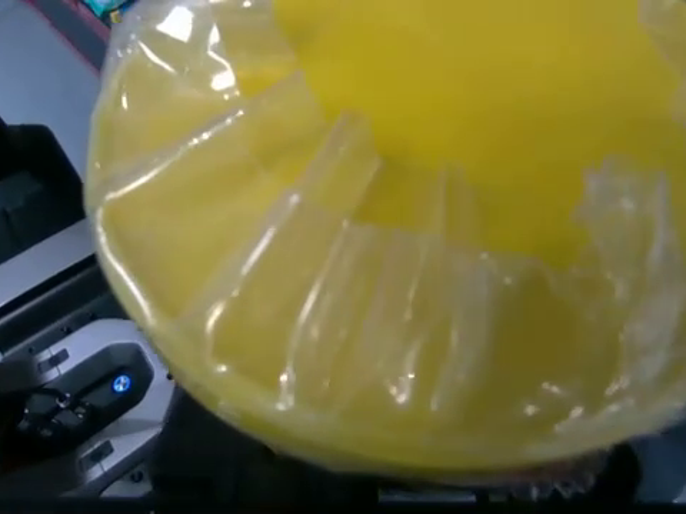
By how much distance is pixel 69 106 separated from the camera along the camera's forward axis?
1741 mm

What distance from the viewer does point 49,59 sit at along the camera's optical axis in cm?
185.7

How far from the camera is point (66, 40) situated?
189.7 cm

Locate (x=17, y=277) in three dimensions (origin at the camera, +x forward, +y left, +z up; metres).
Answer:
(0.450, 0.319, -0.020)

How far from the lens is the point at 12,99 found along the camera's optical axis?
1752 mm

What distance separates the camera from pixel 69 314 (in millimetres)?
456

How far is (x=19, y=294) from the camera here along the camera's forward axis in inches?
17.30

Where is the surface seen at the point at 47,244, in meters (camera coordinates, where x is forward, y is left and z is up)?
(0.472, 0.303, 0.012)

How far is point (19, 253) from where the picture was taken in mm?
467

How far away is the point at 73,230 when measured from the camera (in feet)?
1.60

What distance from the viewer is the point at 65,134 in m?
1.68
